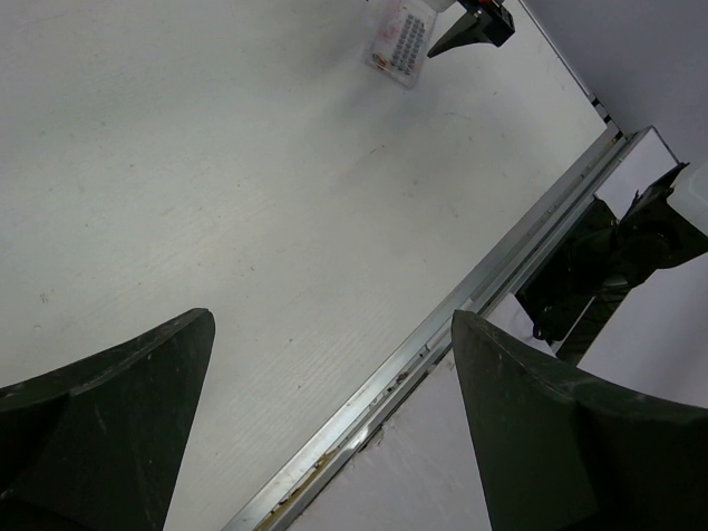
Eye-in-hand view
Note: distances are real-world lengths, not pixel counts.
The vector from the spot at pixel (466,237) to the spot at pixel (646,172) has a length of 35 centimeters.
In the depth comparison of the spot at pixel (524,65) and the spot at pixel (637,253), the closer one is the spot at pixel (637,253).
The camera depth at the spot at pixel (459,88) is 50 centimeters.
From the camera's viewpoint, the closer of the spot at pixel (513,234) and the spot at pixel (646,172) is the spot at pixel (513,234).
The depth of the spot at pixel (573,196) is 54 centimeters.
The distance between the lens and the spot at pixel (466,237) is 46 centimeters.
